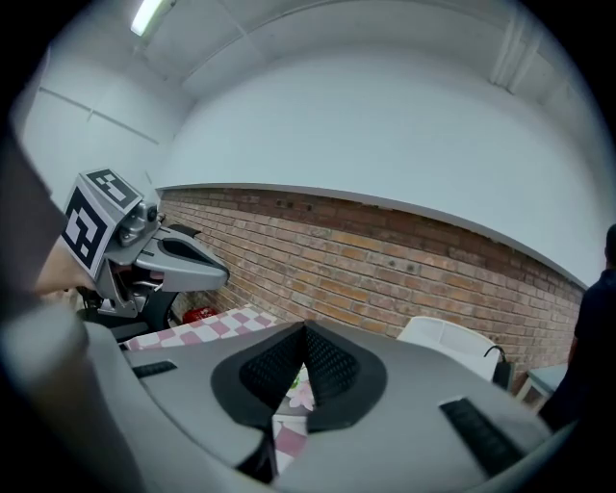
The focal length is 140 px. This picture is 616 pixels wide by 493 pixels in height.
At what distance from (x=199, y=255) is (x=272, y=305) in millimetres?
655

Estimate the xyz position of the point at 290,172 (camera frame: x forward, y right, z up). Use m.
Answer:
(0.610, -0.075, 0.324)

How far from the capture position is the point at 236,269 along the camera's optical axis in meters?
0.842

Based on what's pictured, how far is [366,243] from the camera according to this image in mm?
605

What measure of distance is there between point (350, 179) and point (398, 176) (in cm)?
18.2

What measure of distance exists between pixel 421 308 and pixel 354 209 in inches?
20.69

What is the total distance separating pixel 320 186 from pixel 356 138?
0.272 metres

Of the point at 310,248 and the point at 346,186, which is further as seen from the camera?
the point at 310,248

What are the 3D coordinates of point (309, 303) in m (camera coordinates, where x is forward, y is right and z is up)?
(0.666, 0.012, -0.281)

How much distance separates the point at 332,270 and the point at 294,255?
7.98 inches

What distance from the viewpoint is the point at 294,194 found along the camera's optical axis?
2.455 ft

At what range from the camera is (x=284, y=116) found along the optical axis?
662 millimetres

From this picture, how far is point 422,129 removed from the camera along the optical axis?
0.423 m

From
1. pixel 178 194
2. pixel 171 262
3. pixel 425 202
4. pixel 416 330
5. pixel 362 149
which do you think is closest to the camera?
pixel 171 262

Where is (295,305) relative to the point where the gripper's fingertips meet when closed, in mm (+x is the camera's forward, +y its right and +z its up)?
(582, -47, -248)

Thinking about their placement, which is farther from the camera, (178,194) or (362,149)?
(178,194)

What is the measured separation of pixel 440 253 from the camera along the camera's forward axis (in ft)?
1.599

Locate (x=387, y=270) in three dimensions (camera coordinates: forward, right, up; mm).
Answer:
(564, 340, -106)

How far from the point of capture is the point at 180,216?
121.4 centimetres

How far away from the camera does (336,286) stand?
2.072 feet

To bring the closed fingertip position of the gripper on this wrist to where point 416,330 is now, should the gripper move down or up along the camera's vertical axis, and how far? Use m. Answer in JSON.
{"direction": "down", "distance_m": 0.076}

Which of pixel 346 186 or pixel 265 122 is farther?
pixel 265 122

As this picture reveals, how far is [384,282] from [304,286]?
362 millimetres

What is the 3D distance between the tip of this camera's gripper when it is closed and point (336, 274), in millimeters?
555

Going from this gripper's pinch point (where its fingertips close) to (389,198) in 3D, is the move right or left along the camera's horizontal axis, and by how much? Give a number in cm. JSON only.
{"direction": "right", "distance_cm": 30.0}

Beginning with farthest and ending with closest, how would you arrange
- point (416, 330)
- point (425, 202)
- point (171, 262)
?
point (425, 202) > point (416, 330) > point (171, 262)

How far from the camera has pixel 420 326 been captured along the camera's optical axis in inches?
6.74
